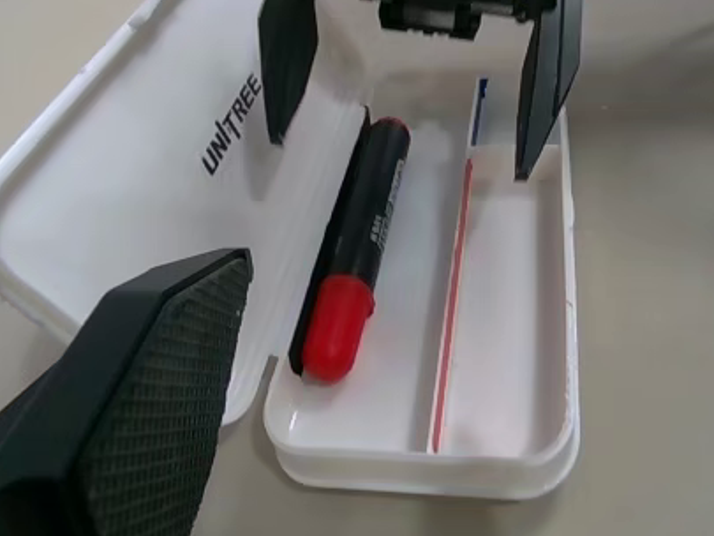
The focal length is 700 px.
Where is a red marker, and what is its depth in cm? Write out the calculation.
Position in the image: (344, 307)
Edges: (338, 243), (382, 256)
Apparent size = sqrt((382 - 338)^2 + (256 - 243)^2) = 46 px
True size ≈ 1.6 cm
Depth = focal length * true size / apparent size = 700 * 1.6 / 46 = 24.3 cm
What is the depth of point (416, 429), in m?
0.205
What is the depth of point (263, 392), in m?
0.219
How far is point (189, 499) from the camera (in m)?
0.078
